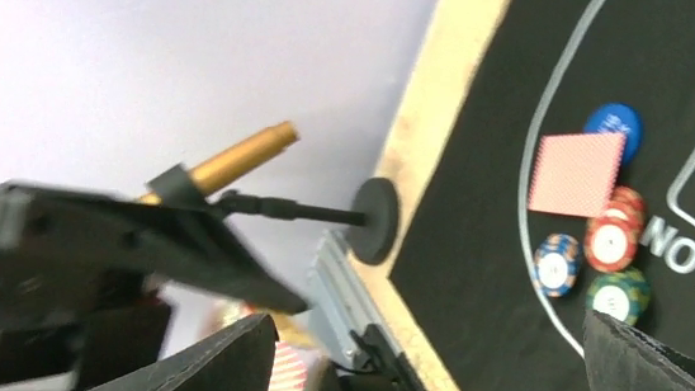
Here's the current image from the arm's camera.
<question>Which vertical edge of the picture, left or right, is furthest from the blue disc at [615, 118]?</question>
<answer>left</answer>
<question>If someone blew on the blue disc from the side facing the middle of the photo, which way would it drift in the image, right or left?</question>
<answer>right</answer>
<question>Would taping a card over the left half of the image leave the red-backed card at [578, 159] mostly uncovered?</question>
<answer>yes</answer>
